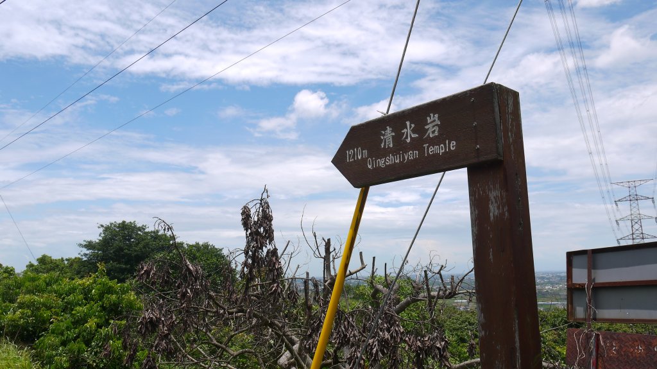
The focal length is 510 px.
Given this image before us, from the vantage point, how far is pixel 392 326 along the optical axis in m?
4.09

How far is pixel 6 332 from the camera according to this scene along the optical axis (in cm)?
995

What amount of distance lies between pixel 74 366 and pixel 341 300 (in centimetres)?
501

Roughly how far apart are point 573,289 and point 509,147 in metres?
1.19

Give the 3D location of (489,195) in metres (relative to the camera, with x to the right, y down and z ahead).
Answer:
(0.60, 0.04, 1.87)

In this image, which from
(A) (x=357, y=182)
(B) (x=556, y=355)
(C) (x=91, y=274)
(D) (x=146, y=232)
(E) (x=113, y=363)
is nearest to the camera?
(A) (x=357, y=182)

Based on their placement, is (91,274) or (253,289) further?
(91,274)

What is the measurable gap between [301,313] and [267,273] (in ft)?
5.29

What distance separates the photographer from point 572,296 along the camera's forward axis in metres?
2.62

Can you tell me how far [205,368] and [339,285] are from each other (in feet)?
11.5

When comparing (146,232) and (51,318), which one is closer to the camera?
(51,318)

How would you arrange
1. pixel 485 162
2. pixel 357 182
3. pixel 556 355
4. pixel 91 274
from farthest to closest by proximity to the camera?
pixel 91 274 → pixel 556 355 → pixel 357 182 → pixel 485 162

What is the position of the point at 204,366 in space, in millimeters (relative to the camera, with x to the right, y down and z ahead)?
(-1334, 1950, 5434)

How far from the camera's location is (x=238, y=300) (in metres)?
5.12

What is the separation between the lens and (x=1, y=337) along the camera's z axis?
32.6ft

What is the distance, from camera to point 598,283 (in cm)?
254

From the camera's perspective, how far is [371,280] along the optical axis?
6293 millimetres

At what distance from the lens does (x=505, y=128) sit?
1873 millimetres

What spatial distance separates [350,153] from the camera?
2.44 meters

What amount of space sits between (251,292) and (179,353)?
94 centimetres

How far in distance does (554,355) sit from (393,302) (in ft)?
5.41

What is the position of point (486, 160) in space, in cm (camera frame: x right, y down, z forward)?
(58, -9, 186)

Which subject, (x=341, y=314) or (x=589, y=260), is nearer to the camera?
(x=589, y=260)
